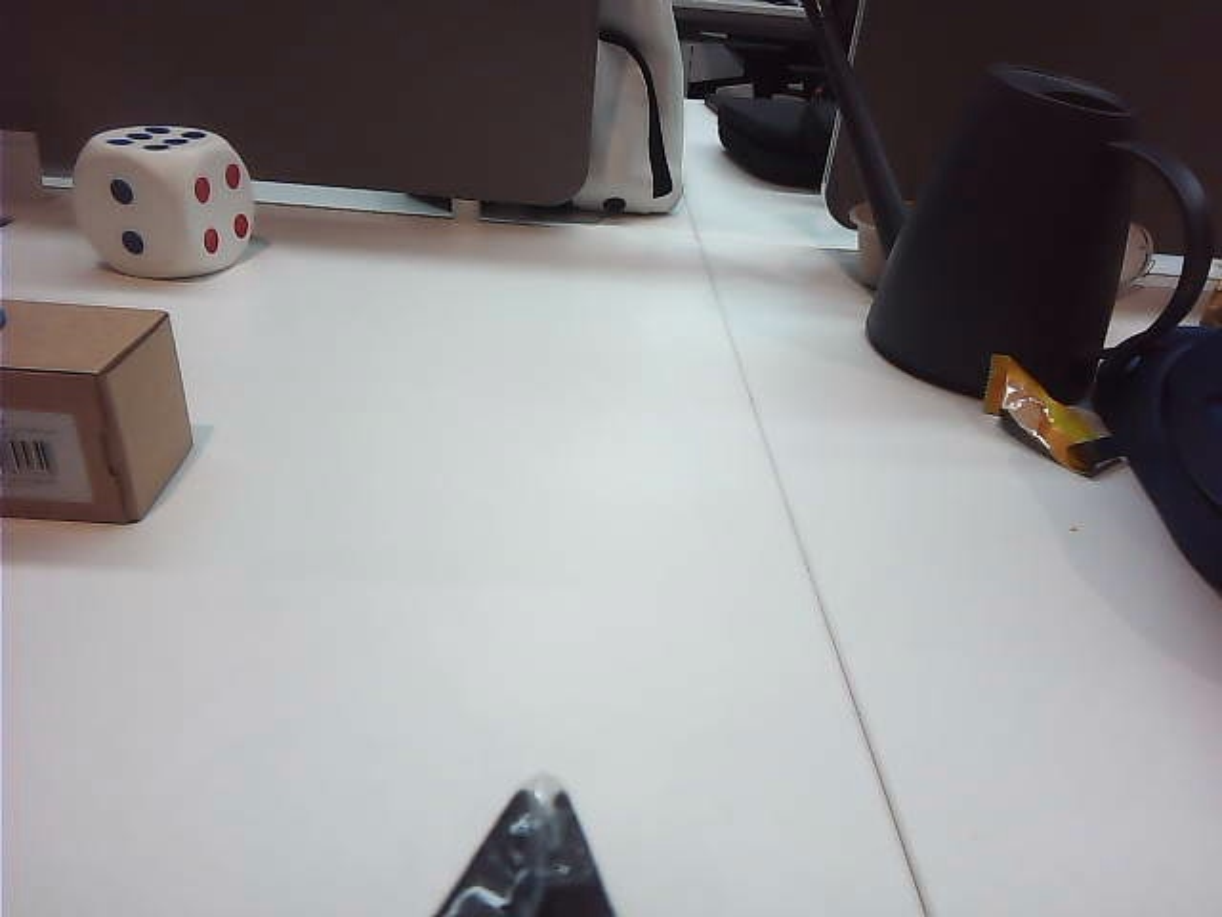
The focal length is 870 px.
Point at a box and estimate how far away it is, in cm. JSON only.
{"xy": [86, 413], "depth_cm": 32.8}
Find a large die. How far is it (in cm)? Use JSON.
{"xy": [165, 197], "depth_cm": 53.8}
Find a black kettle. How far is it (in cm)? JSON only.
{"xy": [1024, 230], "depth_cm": 48.4}
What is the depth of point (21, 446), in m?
0.33
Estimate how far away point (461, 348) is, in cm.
52.1
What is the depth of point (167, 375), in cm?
37.4
